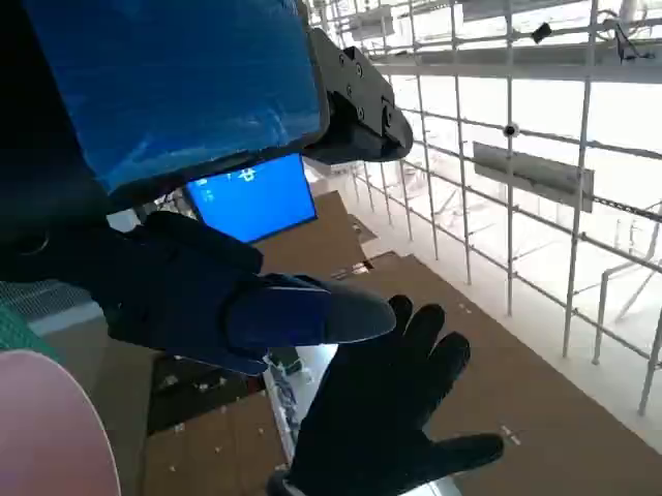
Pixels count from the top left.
Give me the range from the camera to pixel (600,268).
A) 15 feet B) 9 feet
B) 9 feet
Please report the distance between the lens and pixel (591,197).
A) 77 feet B) 37 feet C) 18 feet D) 8 feet
D) 8 feet
Estimate how far from the lens pixel (614,48) is.
A) 13 feet B) 7 feet
B) 7 feet
Report the depth value at pixel (626,60).
A) 4 feet B) 7 feet C) 11 feet
B) 7 feet
